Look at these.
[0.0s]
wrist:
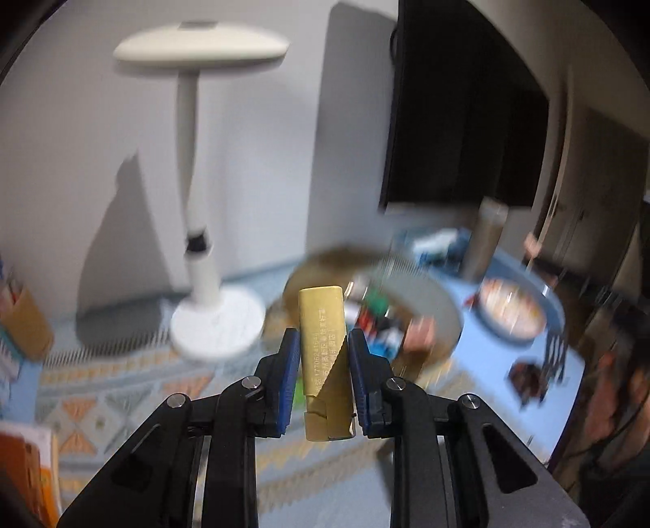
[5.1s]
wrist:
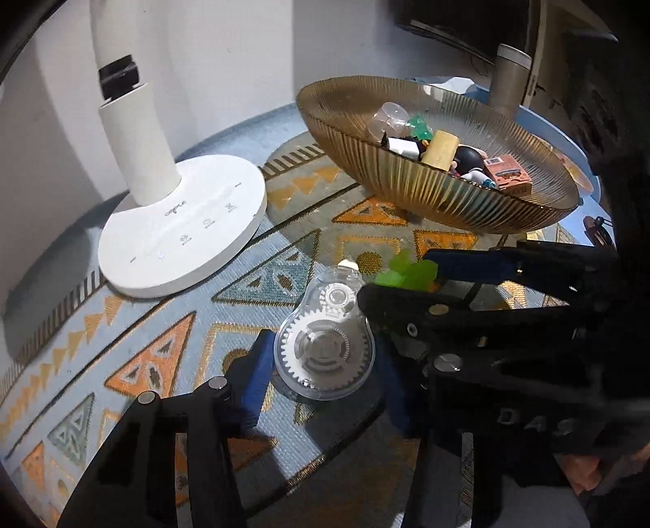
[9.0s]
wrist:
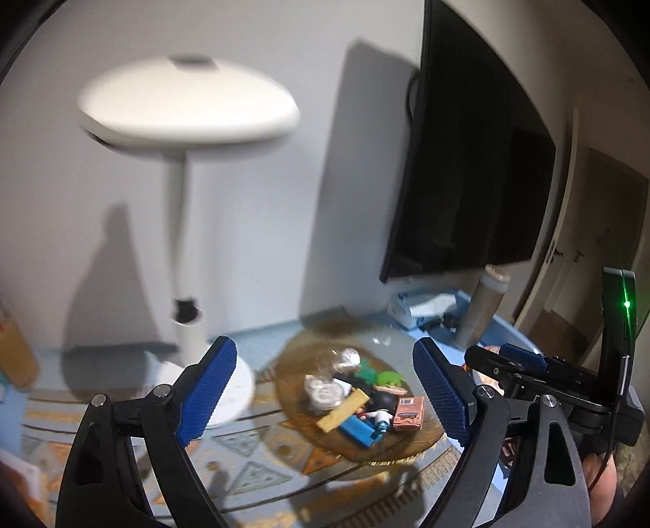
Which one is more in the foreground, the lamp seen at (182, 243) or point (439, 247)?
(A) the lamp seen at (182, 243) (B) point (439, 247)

A

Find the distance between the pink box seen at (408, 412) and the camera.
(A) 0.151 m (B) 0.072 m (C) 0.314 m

C

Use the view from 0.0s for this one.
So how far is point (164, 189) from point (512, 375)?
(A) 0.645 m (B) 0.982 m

A

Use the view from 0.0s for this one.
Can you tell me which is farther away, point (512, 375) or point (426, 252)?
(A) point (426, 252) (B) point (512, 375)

A

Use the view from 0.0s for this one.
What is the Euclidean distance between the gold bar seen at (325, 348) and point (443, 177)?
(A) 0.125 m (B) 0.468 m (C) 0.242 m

B

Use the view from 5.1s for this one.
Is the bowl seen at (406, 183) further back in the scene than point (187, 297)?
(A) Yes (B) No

B

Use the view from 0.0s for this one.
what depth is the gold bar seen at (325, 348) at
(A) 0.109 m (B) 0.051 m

A

